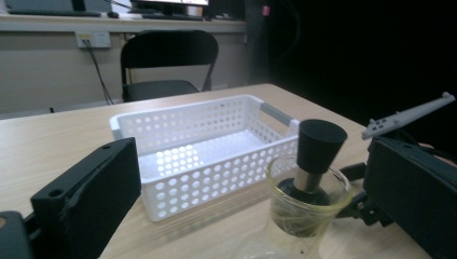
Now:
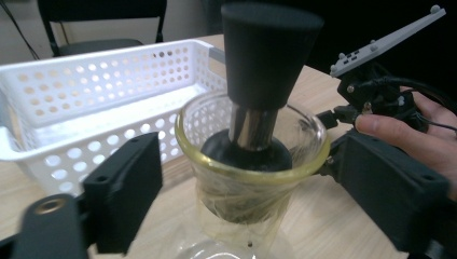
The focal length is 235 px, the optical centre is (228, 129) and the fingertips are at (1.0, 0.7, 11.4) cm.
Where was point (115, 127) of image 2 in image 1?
[199, 166]
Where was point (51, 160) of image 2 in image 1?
[159, 185]
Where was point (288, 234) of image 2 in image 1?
out of view
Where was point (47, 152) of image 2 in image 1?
[159, 180]
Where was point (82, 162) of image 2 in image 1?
[175, 188]
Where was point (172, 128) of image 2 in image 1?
[235, 169]
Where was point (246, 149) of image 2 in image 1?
[303, 192]
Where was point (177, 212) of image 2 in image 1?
[235, 234]
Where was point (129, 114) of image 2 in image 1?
[195, 153]
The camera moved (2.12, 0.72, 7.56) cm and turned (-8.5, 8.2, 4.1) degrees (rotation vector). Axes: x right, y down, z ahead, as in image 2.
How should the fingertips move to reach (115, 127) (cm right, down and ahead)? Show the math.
In image 1: (199, 166)
Lens distortion: small
With the camera's turn undone = (199, 166) rotated by (8.5, -8.2, -4.1) degrees = (166, 135)
Shift in x = 166 − 115 = 51 px
Pixels from centre = 166 − 228 = -62 px
Depth = (focal length × move right − pixels from centre × move ahead) ÷ shift = (235 × 2.12 − (-62) × 7.56) ÷ 51 = (498.2 − (-468.72)) ÷ 51 = 966.92 ÷ 51 = 19.0 cm
Right of the camera = (x − centre x) × depth ÷ focal length = (115 − 228) × 19.0 ÷ 235 = -9.1 cm
Down from the camera = (y − centre y) × depth ÷ focal length = (127 − 129) × 19.0 ÷ 235 = -0.2 cm
Offset = (right, down, depth) − fingertips = (-9.1, -0.2, 19.0) − (1.0, 0.7, 11.4) = (-10.1, -0.9, 7.6) cm
Would closing now pinch that exact spot? no
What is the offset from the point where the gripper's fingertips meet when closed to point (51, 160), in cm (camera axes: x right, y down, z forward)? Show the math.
In image 1: (159, 185)
Lens distortion: small
With the camera's turn undone = (159, 185) rotated by (8.5, -8.2, -4.1) degrees = (126, 157)
Shift in x = 126 − 51 = 75 px
Pixels from centre = 126 − 228 = -102 px
Depth = (focal length × move right − pixels from centre × move ahead) ÷ shift = (235 × 2.12 − (-102) × 7.56) ÷ 75 = (498.2 − (-771.12)) ÷ 75 = 1269.32 ÷ 75 = 16.9 cm
Right of the camera ≈ -12.9 cm
Down from the camera ≈ 2.2 cm
Offset = (right, down, depth) − fingertips = (-12.9, 2.2, 16.9) − (1.0, 0.7, 11.4) = (-13.9, 1.5, 5.5) cm
Would closing now pinch that exact spot? no
